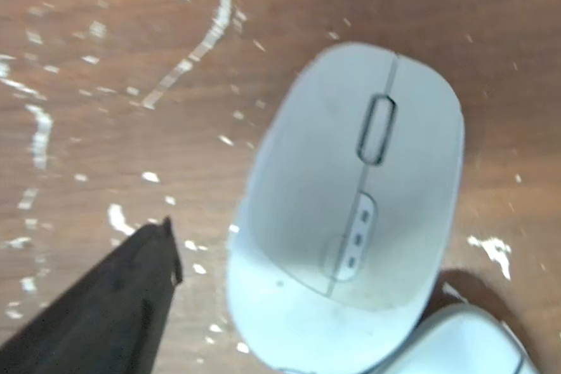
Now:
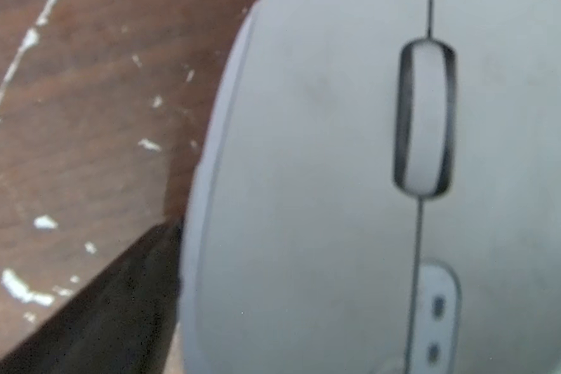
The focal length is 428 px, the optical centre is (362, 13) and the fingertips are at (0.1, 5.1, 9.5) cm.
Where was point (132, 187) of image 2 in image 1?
[207, 164]
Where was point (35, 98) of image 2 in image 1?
[175, 98]
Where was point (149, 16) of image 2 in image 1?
[249, 66]
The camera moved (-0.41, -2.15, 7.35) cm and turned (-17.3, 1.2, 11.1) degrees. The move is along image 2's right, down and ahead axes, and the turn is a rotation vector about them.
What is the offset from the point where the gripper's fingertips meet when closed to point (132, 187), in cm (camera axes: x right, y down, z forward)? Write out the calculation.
Match in image 1: (207, 164)
Lens distortion: small
With the camera's turn undone = (207, 164) rotated by (17.3, -1.2, -11.1) degrees = (225, 56)
Parallax in y = 56 - 187 = -131 px
Pixels from centre = 56 - 13 = 43 px
Depth = (focal length * move down - pixels from centre * move ahead) / parallax = (428 * (-2.15) - 43 * 7.35) / (-131) = (-920.2 - 316.05) / (-131) = -1236.25 / (-131) = 9.4 cm
Right of the camera ≈ -5.1 cm
Down from the camera ≈ 3.6 cm
From the fingertips = (right, down, depth) - fingertips = (-5.1, 3.6, 9.4) - (0.1, 5.1, 9.5) = (-5.2, -1.5, -0.1) cm
Is that point where the fingertips would close? no
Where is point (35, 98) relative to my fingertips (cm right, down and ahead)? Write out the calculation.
Match in image 1: (175, 98)
Lens distortion: small
With the camera's turn undone = (175, 98) rotated by (17.3, -1.2, -11.1) degrees = (176, 3)
Parallax in x = 176 - 35 = 141 px
Pixels from centre = 176 - 362 = -186 px
Depth = (focal length * move right - pixels from centre * move ahead) / parallax = (428 * (-0.41) - (-186) * 7.35) / 141 = (-175.48 - (-1367.1)) / 141 = 1191.62 / 141 = 8.5 cm
Right of the camera = (x - centre x) * depth / focal length = (35 - 362) * 8.5 / 428 = -6.5 cm
Down from the camera = (y - centre y) * depth / focal length = (98 - 13) * 8.5 / 428 = 1.7 cm
From the fingertips = (right, down, depth) - fingertips = (-6.5, 1.7, 8.5) - (0.1, 5.1, 9.5) = (-6.6, -3.4, -1.0) cm
Is that point where the fingertips would close? no
